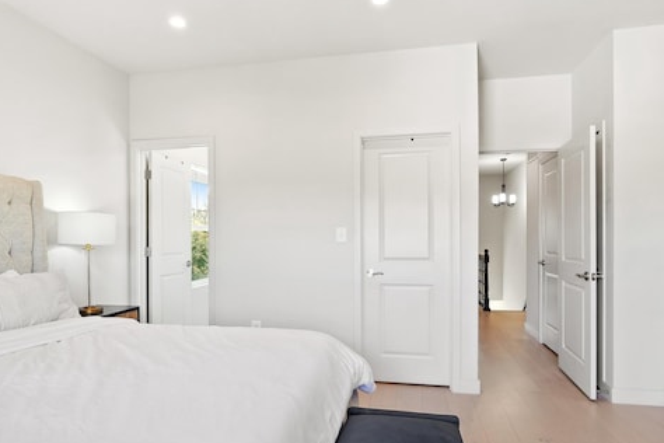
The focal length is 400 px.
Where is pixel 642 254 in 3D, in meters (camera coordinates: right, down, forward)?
(2.25, 0.24, 2.92)

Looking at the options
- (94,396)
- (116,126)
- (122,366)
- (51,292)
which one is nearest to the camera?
(94,396)

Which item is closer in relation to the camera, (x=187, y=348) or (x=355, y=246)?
(x=187, y=348)

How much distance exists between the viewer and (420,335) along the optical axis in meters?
3.25

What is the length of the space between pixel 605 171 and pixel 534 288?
2.15 metres

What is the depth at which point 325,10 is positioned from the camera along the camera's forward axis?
8.93ft

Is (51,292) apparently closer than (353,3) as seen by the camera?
Yes

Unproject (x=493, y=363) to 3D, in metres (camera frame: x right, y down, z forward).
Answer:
(1.55, 1.37, 3.80)

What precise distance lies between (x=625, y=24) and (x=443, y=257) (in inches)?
82.4

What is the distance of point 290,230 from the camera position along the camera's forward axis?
11.2ft

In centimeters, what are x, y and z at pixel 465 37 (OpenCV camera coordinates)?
(101, -138, 308)

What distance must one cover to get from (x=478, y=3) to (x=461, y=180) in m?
1.19

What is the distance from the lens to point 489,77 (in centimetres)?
388

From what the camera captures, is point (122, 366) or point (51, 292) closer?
point (122, 366)

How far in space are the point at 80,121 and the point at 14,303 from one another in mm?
1758

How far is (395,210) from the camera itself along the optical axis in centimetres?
333

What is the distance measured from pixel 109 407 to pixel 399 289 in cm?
255

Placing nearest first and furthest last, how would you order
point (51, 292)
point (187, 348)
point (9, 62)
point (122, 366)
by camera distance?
point (122, 366) < point (187, 348) < point (51, 292) < point (9, 62)

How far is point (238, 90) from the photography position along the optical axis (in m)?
3.54

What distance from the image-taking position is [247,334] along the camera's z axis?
6.05 feet

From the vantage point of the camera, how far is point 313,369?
1433 millimetres

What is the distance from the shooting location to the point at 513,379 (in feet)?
11.1

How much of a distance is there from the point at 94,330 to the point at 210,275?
156cm
